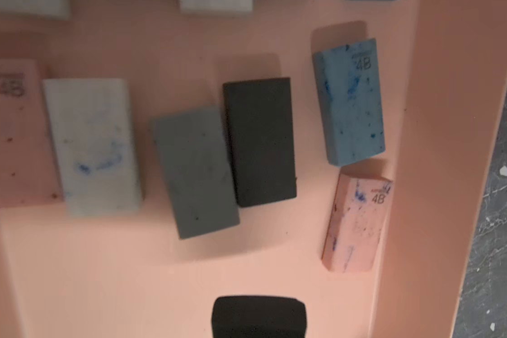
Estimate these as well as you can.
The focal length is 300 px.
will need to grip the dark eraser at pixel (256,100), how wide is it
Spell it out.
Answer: one inch
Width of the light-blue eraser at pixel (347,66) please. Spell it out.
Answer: one inch
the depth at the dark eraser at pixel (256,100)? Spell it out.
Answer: four inches
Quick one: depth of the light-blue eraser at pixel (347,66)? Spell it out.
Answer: five inches
